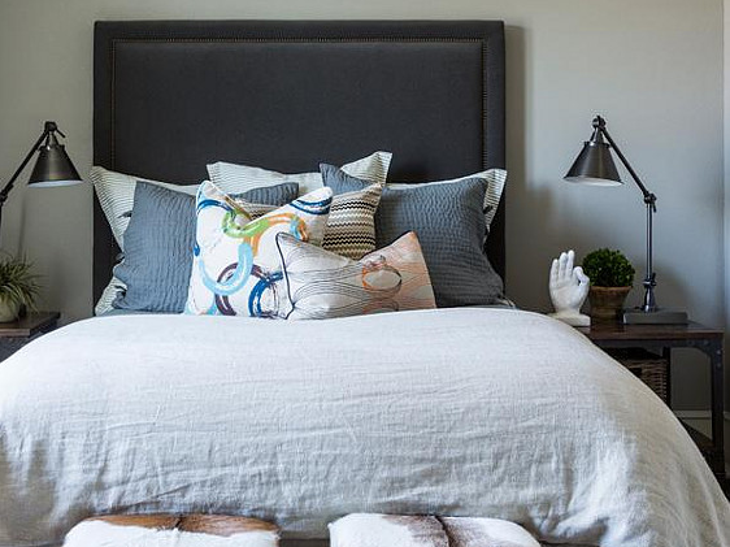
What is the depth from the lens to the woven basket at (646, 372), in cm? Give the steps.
Opposite edges: (610, 351), (668, 402)
Real size across the line of sight: about 27.5 cm
Size in the image = sqrt((668 - 610)^2 + (402 - 351)^2) = 77 px
Focal length: about 940 px
Distance from the camera = focal length * real size / size in the image = 940 * 27.5 / 77 = 335.7 cm
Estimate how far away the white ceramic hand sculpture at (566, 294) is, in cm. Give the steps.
Opposite edges: (571, 250), (573, 326)
Real size across the line of sight: about 28.1 cm
Size in the image = sqrt((573 - 571)^2 + (326 - 250)^2) = 76 px
Distance from the camera = focal length * real size / size in the image = 940 * 28.1 / 76 = 347.6 cm
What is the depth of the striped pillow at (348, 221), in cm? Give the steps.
Opposite edges: (353, 190), (353, 259)
Real size across the line of sight: about 22.5 cm
Size in the image = 259 - 190 = 69 px
Distance from the camera = focal length * real size / size in the image = 940 * 22.5 / 69 = 306.5 cm
